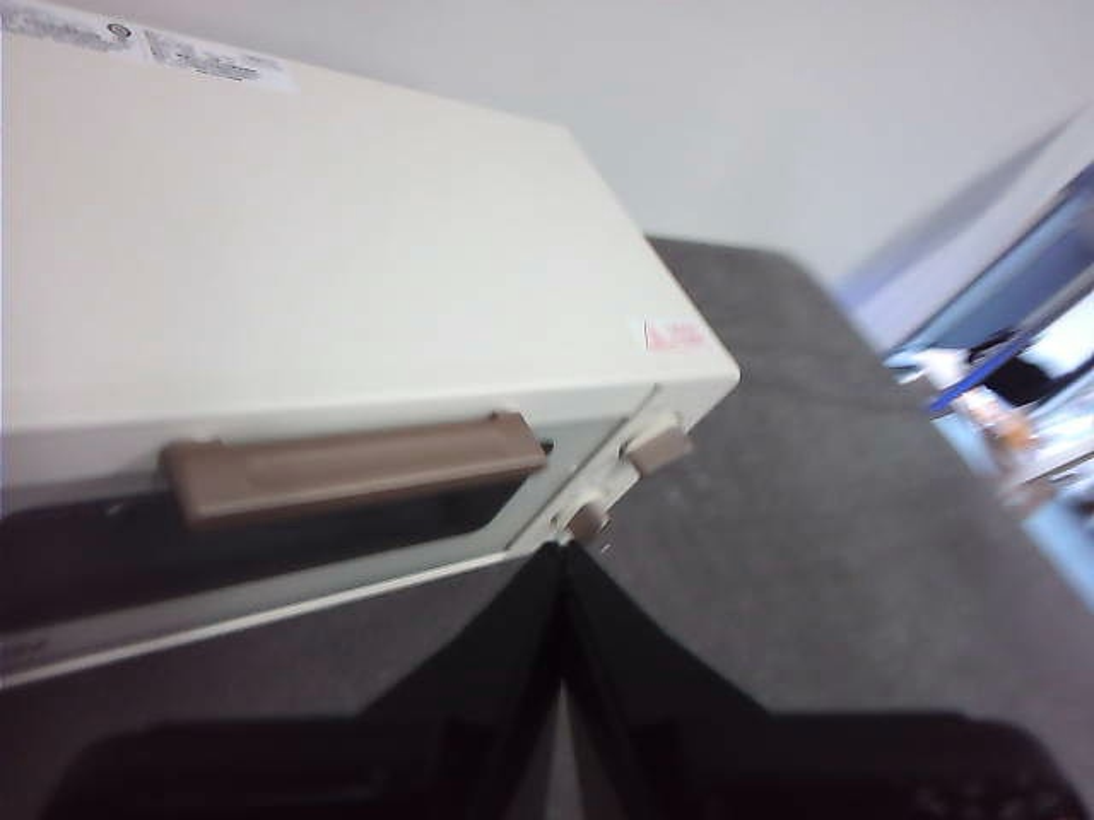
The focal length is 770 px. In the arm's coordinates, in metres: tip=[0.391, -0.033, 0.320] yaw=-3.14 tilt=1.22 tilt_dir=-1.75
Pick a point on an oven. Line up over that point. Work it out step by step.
Oven: pixel (325, 291)
Going straight down, the gripper lands at: (380, 811)
Gap right in the picture ~ -0.054 m
Gap up in the picture ~ 0.171 m
Picture right, in the arm's axes = (cos(yaw), sin(yaw)) = (cos(-3.14), sin(-3.14)) = (-1.000, -0.002)
Picture up, in the arm's axes = (-sin(yaw), cos(yaw)) = (0.002, -1.000)
Move = gap right * picture right + gap up * picture up = -0.054 * (-1.000, -0.002) + 0.171 * (0.002, -1.000) = (0.054, -0.171) m
New position = tip + move = (0.391, -0.033) + (0.054, -0.171) = (0.445, -0.204) m
Length of the move = sqrt(0.054**2 + (-0.171)**2) = 0.179 m
Lined up before moving (within 0.02 m)? 0.179 >= 0.02, so no
